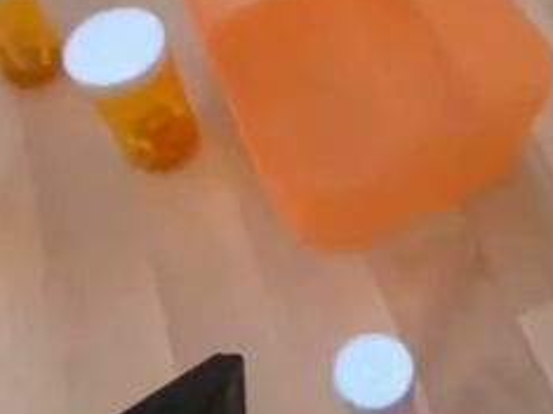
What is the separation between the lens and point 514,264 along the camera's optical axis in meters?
0.325

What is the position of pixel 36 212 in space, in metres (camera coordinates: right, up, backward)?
(-0.115, -0.004, -0.390)

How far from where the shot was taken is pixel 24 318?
0.357 metres

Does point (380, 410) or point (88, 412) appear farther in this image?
point (88, 412)

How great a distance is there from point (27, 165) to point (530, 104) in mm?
253

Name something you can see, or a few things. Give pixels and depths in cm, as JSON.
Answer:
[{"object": "small pink bottle", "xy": [372, 389], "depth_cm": 24.2}]

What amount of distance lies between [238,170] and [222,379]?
0.948 ft

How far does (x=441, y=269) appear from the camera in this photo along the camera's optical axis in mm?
331

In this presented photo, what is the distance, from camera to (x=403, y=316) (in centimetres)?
32.1

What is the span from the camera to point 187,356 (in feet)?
1.085

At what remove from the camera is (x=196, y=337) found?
1.099 feet

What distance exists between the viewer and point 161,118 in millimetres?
366

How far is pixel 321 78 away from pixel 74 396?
0.198m

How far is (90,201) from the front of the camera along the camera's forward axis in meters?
0.388

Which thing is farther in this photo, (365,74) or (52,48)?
(52,48)

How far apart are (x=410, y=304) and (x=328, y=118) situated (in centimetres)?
11.3

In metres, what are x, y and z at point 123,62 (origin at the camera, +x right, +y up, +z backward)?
(-0.064, 0.061, -0.342)

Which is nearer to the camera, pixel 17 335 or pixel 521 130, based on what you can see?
pixel 521 130
